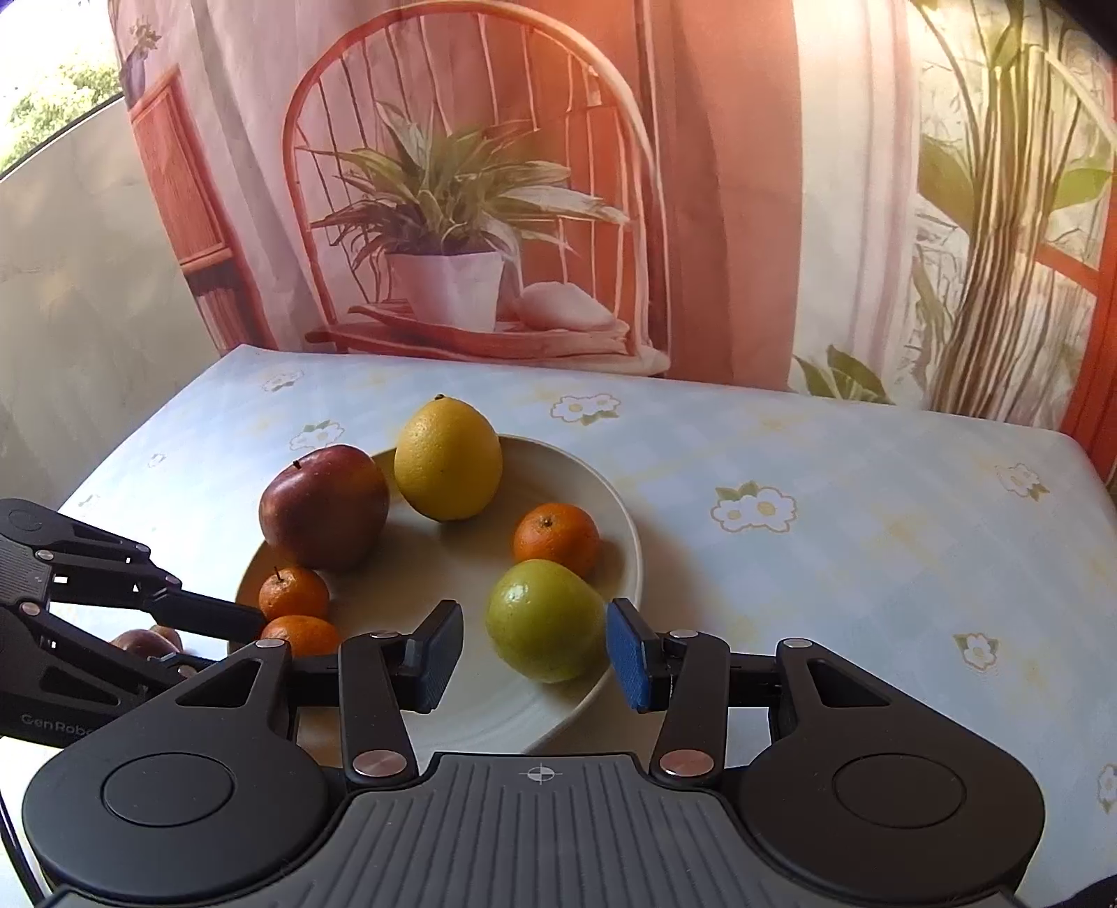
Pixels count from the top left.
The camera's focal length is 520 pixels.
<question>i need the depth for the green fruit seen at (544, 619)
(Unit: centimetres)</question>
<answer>17.5cm.</answer>
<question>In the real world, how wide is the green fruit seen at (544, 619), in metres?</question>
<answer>0.046m.</answer>
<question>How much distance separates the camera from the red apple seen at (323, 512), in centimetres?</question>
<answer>22.5cm.</answer>
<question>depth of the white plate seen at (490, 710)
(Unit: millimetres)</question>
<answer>193mm.</answer>
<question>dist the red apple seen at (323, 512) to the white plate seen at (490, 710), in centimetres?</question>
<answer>11.5cm.</answer>
